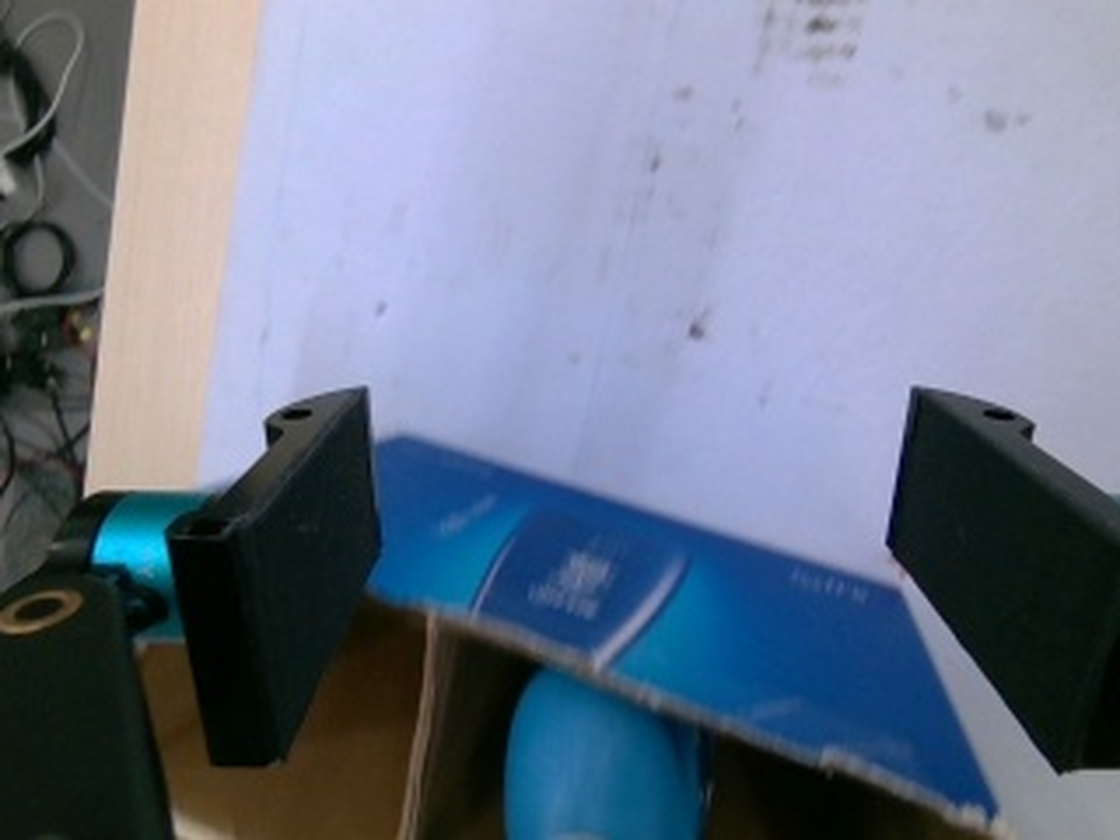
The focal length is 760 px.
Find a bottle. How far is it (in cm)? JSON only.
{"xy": [600, 750], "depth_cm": 20.8}
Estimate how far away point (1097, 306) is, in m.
0.301
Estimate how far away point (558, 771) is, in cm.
20.8
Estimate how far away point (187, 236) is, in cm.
41.9
